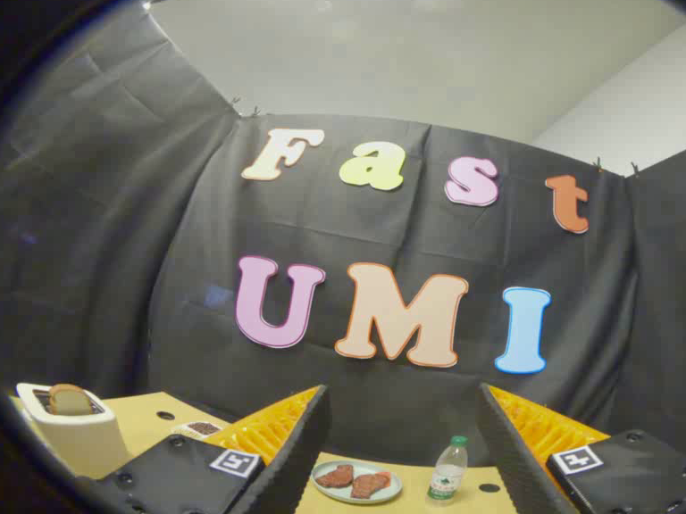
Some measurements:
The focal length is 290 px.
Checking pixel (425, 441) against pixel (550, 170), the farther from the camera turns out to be pixel (550, 170).
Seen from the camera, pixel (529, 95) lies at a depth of 153 cm.
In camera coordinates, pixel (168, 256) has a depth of 103 cm.
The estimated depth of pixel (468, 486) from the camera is 45 cm.
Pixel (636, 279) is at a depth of 65 cm.
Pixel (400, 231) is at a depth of 91 cm.
